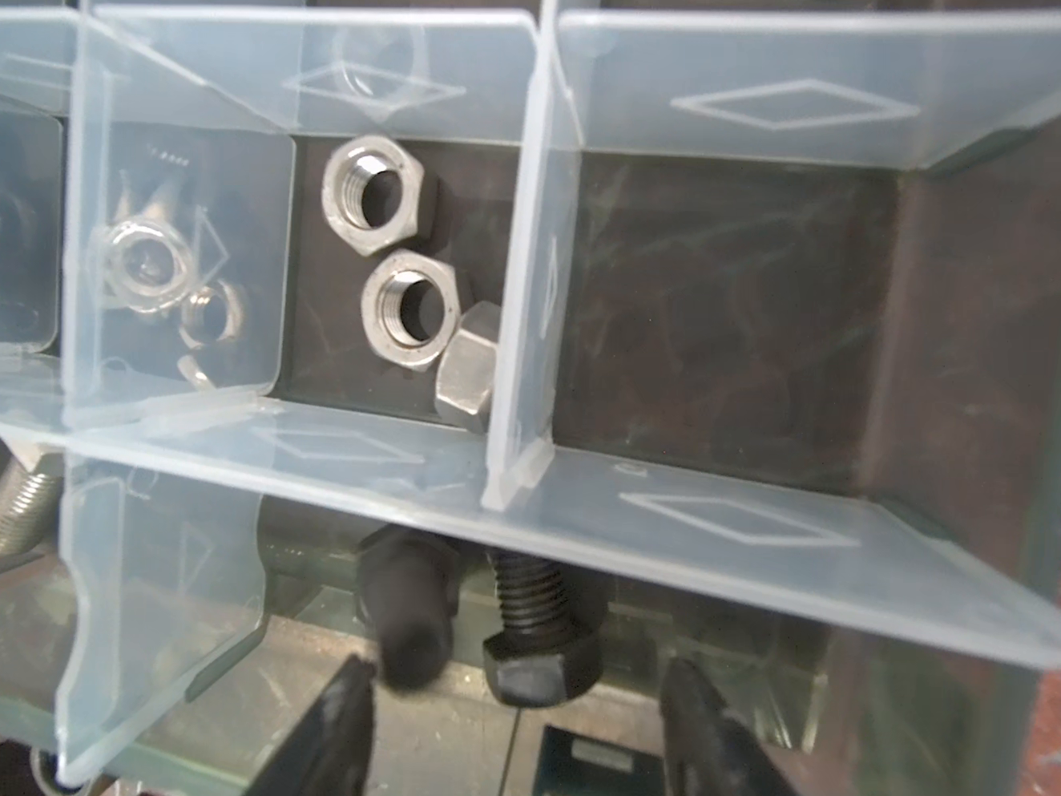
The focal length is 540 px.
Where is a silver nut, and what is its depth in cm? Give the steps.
Position in the image: (373, 165)
Edges: (358, 138), (396, 243)
Size in pixels = √((396 - 358)² + (243 - 138)²) = 112 px
Physical size ≈ 2.4 cm
Depth = focal length · physical size / size in pixels = 540 · 2.4 / 112 = 11.6 cm
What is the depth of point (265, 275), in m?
0.132
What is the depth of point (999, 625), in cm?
6.3
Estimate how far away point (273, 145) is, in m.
0.129
